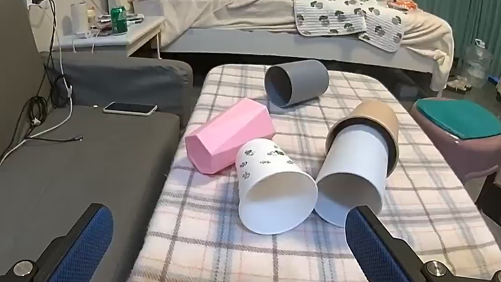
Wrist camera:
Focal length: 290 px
Operator: Suppose the lens is sharp at the distance of the phone at (117, 107). Is the grey cup at (292, 82) blurry from being in front of the focus or behind the focus?
Robot: In front of the focus
Operator: Rotate the picture so its right edge becomes the top. Is the grey cup at (292, 82) now below or above the pink cup at (214, 145)?
Robot: Above
Operator: If the grey cup at (292, 82) and the phone at (117, 107) traded places in a tray, with the grey cup at (292, 82) moving to where the phone at (117, 107) is, which way in the image would the grey cup at (292, 82) move, right or left?
Robot: Left
Operator: To place a cup beside the phone at (117, 107) on the side away from the pink cup at (214, 145), should it go right or left of the phone at (117, 107) in the image?
Robot: Left
